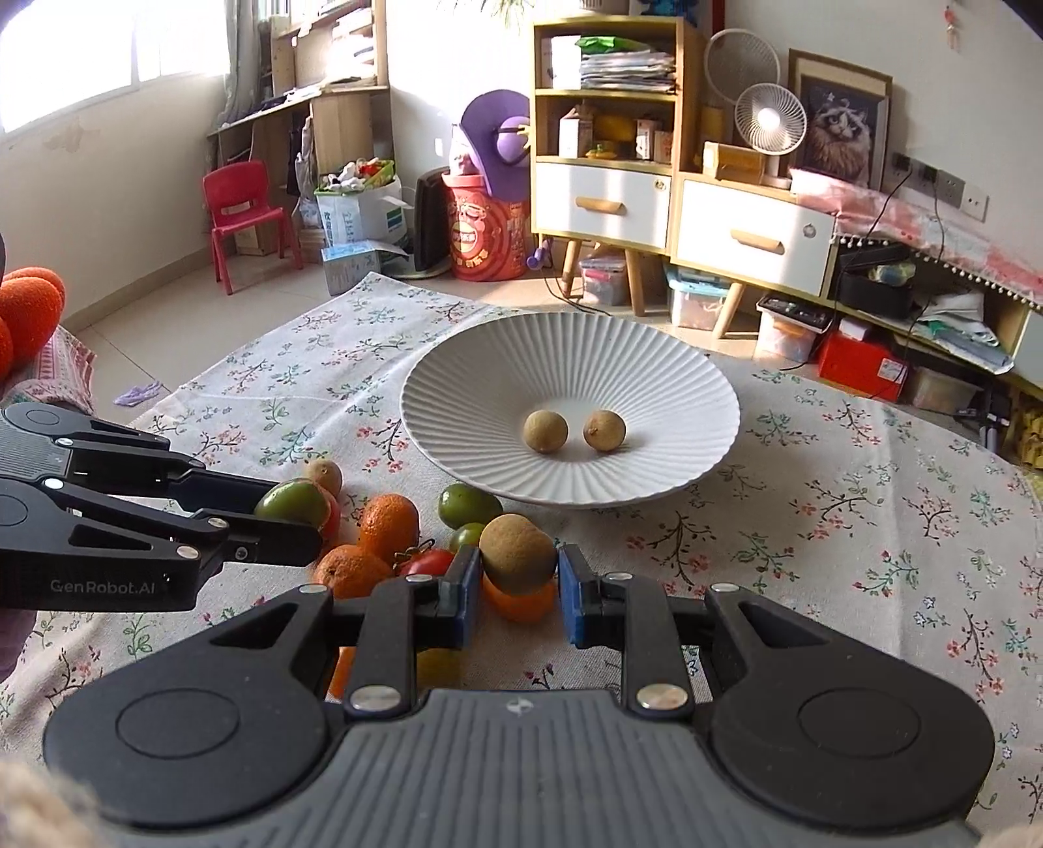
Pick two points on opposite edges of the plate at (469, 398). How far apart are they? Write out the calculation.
True size ≈ 19.9 cm
Edge pixels: (401, 409), (738, 409)
Size in pixels = 738 - 401 = 337 px
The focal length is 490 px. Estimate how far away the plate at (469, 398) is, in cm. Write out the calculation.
Depth = focal length * true size / size in pixels = 490 * 19.9 / 337 = 28.9 cm
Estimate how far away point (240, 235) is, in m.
1.92
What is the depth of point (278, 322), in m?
1.28
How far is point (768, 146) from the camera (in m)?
0.86
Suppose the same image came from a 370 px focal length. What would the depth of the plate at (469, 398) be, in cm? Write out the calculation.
Depth = focal length * true size / size in pixels = 370 * 19.9 / 337 = 21.8 cm
